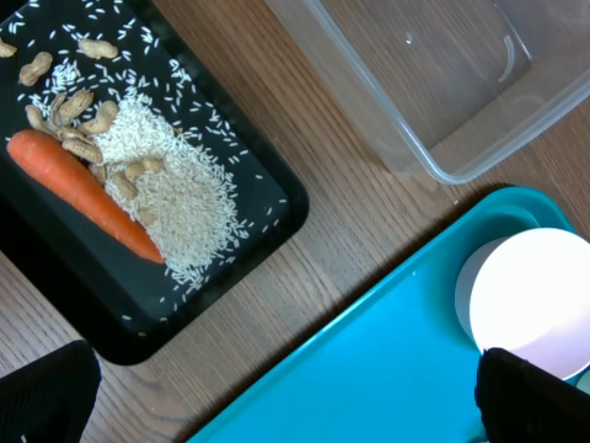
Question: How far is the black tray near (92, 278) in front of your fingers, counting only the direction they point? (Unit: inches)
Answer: 7.4

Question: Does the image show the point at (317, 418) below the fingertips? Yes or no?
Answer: Yes.

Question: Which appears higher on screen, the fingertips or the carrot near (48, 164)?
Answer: The carrot near (48, 164).

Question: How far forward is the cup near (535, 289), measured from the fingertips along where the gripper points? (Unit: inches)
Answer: 8.0

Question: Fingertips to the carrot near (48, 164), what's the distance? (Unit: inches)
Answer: 10.3

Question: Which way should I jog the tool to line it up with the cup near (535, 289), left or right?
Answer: right

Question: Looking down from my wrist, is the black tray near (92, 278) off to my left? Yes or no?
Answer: Yes.

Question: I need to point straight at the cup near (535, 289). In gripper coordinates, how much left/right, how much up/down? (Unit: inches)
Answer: right 8.1, down 4.9

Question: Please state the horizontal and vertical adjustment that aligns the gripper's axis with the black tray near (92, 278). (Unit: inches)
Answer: left 6.0, down 4.1

